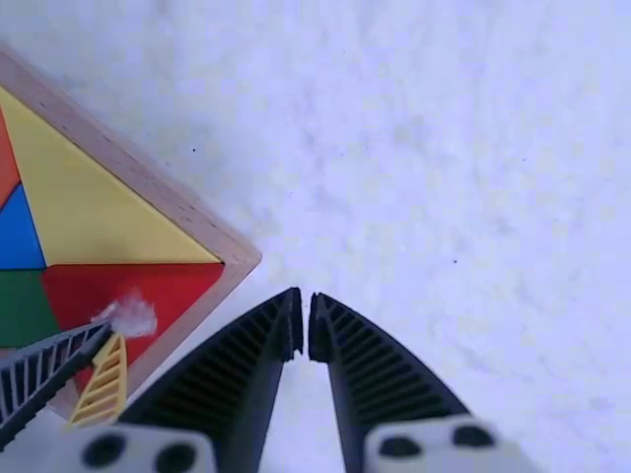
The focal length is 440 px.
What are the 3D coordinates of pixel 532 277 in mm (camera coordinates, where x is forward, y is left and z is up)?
(174, -80, -16)

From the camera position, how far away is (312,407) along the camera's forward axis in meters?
0.205

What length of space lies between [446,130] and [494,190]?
0.029 meters

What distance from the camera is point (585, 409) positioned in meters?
0.198

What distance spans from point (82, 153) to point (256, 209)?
6.2 centimetres

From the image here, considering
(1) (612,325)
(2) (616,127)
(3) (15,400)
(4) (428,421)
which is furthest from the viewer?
(1) (612,325)

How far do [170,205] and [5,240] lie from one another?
6.5cm

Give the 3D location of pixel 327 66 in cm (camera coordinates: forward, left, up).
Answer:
(14.7, 0.0, 5.6)

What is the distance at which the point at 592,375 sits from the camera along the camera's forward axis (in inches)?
7.53

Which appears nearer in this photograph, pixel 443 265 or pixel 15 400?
pixel 15 400

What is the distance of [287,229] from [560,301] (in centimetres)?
11.2

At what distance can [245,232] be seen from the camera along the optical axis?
0.172 m

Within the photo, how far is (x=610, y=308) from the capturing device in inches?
7.02

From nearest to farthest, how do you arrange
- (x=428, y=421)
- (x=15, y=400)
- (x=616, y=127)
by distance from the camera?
(x=428, y=421)
(x=15, y=400)
(x=616, y=127)

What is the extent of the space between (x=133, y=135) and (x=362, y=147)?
8.1 centimetres

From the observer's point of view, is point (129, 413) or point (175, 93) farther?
point (175, 93)

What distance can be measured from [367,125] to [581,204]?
83 mm

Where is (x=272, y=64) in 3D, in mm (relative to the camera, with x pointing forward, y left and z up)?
(148, 18, 57)

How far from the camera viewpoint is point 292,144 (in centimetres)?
15.8

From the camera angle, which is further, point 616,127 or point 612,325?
point 612,325

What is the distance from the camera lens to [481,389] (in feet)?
0.646

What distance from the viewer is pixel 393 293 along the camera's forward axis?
180mm

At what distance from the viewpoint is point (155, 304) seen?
0.173 meters
